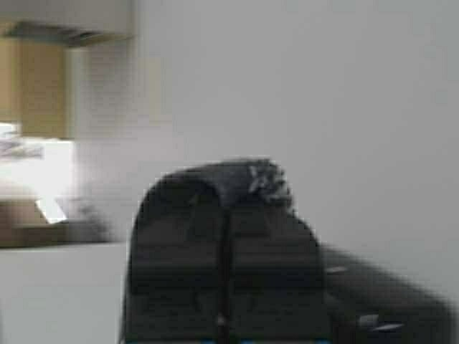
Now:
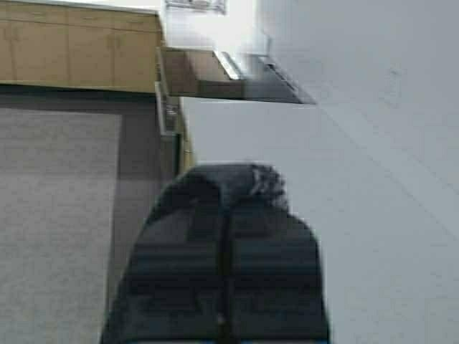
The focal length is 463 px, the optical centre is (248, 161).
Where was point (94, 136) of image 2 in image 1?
out of view
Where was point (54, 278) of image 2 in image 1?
out of view
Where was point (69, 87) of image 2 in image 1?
out of view
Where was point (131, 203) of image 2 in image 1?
out of view
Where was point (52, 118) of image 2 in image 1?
out of view
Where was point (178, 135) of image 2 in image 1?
out of view
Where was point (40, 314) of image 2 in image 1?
out of view
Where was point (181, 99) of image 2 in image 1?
out of view
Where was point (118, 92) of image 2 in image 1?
out of view
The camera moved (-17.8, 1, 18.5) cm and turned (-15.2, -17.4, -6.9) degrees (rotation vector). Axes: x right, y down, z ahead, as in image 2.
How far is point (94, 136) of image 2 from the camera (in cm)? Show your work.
Same point in image 1: out of view, so can't triangulate
Depth by eye ≈ 311.7 cm
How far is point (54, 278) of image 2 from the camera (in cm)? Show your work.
Same point in image 1: out of view, so can't triangulate
Depth by eye ≈ 188.1 cm
